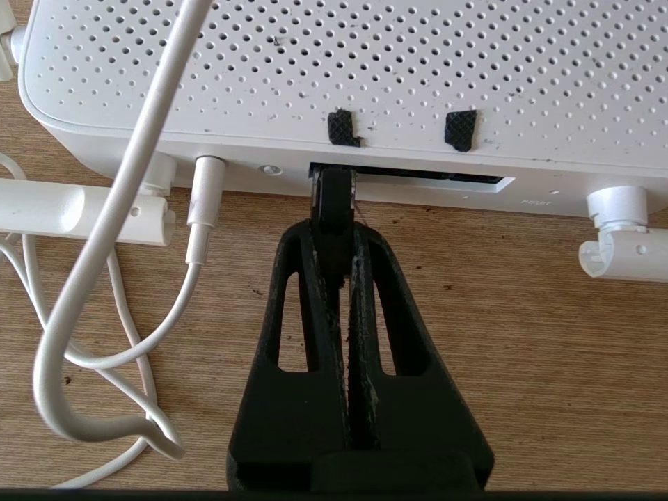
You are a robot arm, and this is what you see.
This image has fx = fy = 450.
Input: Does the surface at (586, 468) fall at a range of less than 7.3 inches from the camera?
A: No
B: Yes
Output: B
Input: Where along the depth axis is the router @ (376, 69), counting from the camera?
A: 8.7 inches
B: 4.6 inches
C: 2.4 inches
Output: B
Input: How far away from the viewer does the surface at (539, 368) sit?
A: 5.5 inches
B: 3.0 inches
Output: A
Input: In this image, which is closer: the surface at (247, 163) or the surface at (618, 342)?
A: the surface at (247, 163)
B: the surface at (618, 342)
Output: A
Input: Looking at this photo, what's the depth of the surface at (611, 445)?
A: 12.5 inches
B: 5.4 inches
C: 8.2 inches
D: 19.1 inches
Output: B
